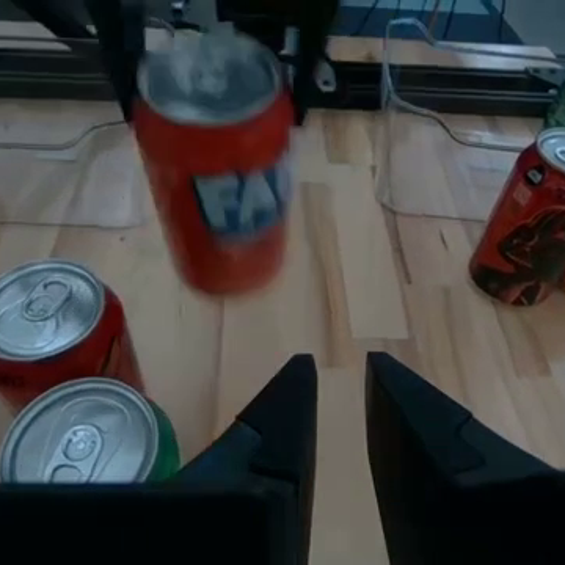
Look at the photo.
### In the photo, do the fingertips sit to the right or to the left of the red can at pixel (49, 328)?
A. left
B. right
B. right

### To drag the red can at pixel (49, 328) across to the green soda can at pixel (91, 433), does it go up or down in the image?
A. down
B. up
A. down

### Is the claw left of the green soda can at pixel (91, 433)?
A. Yes
B. No
B. No

